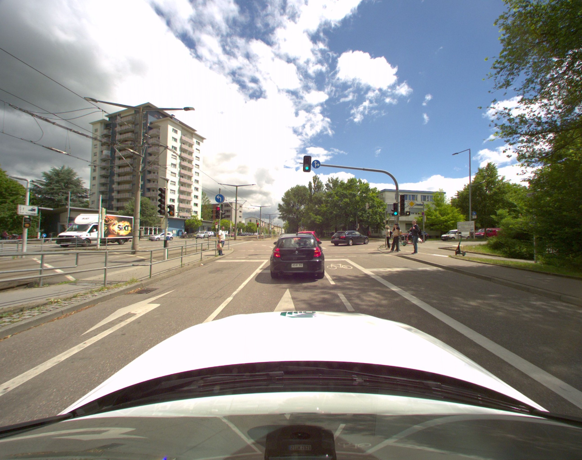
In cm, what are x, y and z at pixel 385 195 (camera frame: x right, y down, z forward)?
(1967, -721, 4743)

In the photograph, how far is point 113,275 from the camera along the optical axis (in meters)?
7.50

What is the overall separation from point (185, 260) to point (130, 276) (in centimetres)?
342

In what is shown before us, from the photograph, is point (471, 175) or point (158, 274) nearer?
point (158, 274)

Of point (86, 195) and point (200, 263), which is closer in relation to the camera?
point (200, 263)

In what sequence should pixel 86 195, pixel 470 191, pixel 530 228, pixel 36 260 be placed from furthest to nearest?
pixel 86 195
pixel 470 191
pixel 36 260
pixel 530 228

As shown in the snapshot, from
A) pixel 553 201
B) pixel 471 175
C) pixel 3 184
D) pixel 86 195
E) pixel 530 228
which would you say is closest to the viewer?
pixel 553 201

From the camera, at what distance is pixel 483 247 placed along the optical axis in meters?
18.0

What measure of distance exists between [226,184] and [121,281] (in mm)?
34153

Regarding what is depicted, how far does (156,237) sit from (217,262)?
3313 centimetres

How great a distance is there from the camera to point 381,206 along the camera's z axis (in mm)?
46768

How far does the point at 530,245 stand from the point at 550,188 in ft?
7.03

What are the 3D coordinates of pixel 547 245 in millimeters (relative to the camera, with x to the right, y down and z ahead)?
(8848, 590, 7633)

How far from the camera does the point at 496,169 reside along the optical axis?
77.3 feet

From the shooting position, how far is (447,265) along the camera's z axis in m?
8.14

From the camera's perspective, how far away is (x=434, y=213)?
44.2 meters

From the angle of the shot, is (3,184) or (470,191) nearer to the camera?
(470,191)

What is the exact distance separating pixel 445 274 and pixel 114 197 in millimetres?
90852

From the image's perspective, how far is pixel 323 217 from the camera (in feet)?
164

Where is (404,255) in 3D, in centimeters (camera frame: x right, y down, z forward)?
(570, 136, 1132)

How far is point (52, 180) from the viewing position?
57.4 metres

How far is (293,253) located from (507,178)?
97.9 ft

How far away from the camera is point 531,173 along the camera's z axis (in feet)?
27.0
